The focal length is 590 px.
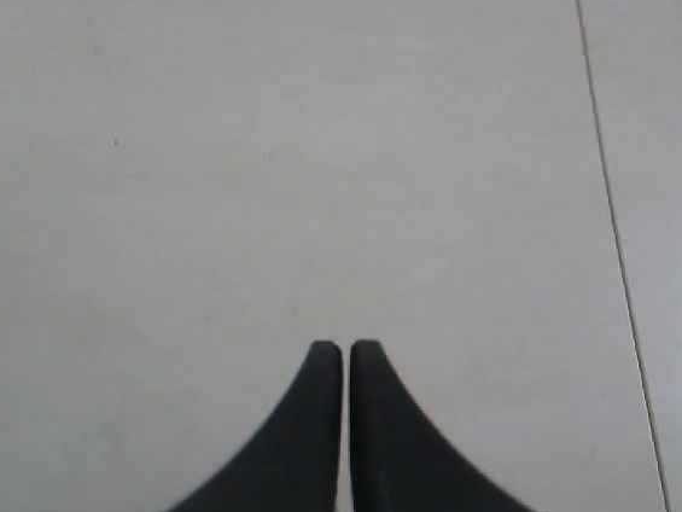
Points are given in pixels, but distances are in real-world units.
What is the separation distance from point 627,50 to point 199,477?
0.487 m

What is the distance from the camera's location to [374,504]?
0.229ft

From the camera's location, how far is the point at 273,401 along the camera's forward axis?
0.391 metres

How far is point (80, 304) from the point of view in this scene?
0.380 meters

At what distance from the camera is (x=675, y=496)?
0.434 m

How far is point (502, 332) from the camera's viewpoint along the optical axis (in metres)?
0.435

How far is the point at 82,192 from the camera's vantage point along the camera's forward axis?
39.5cm

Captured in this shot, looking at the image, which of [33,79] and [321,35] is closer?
[33,79]

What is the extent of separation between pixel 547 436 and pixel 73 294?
33.2cm

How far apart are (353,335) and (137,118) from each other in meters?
0.211

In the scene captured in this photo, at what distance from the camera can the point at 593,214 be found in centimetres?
47.5

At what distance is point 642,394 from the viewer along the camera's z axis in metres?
0.448

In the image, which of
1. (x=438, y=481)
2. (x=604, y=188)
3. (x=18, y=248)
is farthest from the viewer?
(x=604, y=188)

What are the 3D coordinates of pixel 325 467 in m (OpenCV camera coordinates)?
(-0.002, 0.026, 0.076)

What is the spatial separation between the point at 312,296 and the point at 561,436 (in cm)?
20.3

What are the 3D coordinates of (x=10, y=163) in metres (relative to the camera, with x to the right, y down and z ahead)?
(-0.212, -0.060, 0.389)

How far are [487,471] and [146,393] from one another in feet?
0.750

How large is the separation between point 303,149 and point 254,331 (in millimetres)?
136

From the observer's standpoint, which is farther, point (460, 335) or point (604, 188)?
point (604, 188)

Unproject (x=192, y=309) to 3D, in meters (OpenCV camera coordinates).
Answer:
(-0.096, 0.035, 0.393)

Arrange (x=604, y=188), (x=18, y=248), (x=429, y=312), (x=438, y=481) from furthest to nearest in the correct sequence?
(x=604, y=188), (x=429, y=312), (x=18, y=248), (x=438, y=481)

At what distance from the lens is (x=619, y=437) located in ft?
1.430

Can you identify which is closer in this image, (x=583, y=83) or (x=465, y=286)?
(x=465, y=286)
